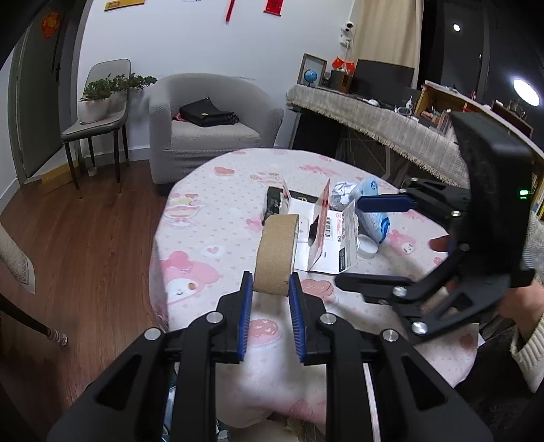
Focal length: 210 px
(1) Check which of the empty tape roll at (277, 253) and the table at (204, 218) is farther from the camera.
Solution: table
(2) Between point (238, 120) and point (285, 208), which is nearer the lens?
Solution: point (285, 208)
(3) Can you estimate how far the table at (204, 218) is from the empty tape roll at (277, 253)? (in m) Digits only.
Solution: 0.116
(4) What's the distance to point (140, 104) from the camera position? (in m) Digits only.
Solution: 1.092
